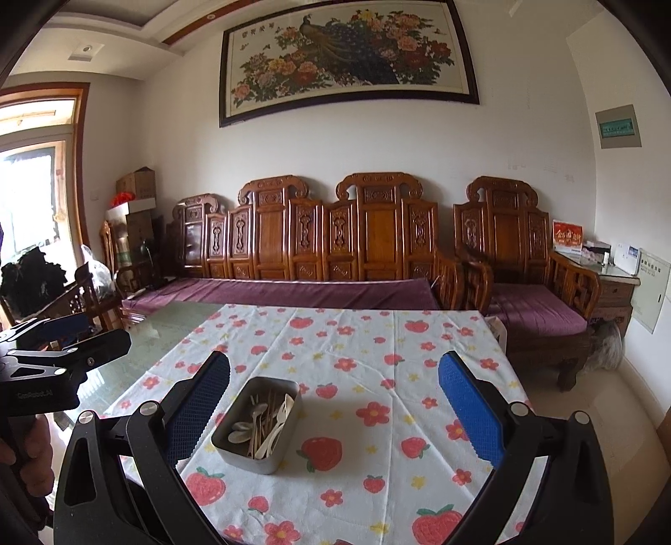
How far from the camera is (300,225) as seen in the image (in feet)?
5.24

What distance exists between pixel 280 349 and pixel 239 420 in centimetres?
29.0

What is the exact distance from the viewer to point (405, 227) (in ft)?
4.77

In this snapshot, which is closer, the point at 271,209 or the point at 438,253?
the point at 438,253

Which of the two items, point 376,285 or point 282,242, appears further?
point 282,242

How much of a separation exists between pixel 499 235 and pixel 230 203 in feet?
6.02

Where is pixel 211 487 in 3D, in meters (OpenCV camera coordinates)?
(-0.209, 0.351, 0.301)

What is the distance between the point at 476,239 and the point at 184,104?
2.47 metres

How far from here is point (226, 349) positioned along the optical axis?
72.4 centimetres

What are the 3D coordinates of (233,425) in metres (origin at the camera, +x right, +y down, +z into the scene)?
(-0.195, 0.276, 0.418)

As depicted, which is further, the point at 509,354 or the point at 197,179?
the point at 197,179

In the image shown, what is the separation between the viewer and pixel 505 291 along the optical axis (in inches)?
46.55

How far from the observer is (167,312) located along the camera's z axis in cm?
98.7

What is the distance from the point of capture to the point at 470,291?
3.649 feet

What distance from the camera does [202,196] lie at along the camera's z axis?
1.73 meters

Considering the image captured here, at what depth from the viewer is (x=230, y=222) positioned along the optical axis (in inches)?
67.54

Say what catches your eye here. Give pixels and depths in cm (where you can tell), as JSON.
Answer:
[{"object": "carved wooden bench", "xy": [336, 235], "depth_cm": 155.5}, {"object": "whole framed peacock painting", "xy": [348, 55]}]

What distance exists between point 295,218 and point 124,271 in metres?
1.35
